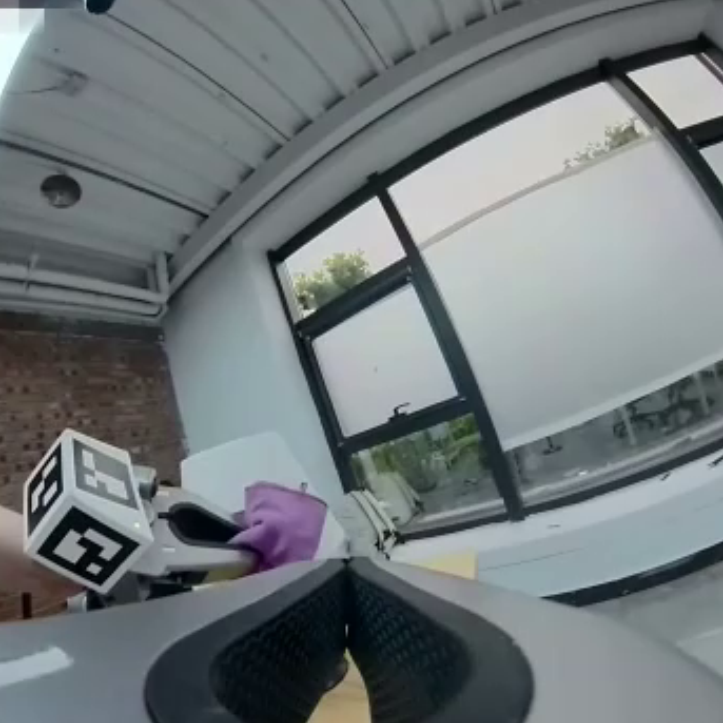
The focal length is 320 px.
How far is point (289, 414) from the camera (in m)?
1.82
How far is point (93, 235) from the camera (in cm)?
165.7
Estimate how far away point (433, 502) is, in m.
1.82
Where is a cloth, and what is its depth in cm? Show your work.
Pixel: (285, 521)
Edges: (243, 521), (319, 541)
Size in pixels = sqrt((319 - 243)^2 + (541 - 521)^2) = 79 px
True size ≈ 7.8 cm
Depth = focal length * true size / size in pixels = 320 * 7.8 / 79 = 31.6 cm
